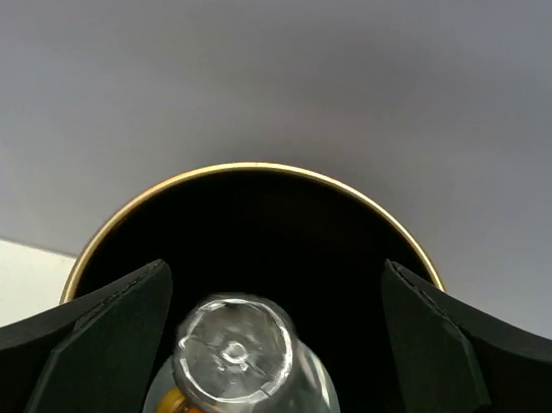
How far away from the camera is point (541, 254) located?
36.5cm

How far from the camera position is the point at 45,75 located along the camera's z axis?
0.349 meters

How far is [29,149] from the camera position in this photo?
41.8 centimetres

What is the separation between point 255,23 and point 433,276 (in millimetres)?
207

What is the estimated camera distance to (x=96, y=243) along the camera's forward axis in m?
0.234

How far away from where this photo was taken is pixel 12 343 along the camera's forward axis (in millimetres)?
74

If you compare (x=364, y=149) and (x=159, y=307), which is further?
(x=364, y=149)

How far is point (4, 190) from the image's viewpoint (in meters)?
0.476

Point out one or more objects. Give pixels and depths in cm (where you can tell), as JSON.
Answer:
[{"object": "clear bottle", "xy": [236, 357]}, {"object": "dark navy gold-rimmed bin", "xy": [251, 168], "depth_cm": 29.6}]

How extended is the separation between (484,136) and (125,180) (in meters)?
0.336

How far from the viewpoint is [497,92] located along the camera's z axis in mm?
272

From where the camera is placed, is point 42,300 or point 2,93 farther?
point 42,300

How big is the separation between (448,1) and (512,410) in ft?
0.822

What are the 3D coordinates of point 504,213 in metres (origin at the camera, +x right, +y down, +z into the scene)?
(0.201, 0.006, 0.341)

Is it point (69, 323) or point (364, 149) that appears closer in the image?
point (69, 323)

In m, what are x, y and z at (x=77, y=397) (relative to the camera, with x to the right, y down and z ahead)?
(-0.043, 0.042, 0.086)

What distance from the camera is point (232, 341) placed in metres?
0.235

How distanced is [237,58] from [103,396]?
255 millimetres
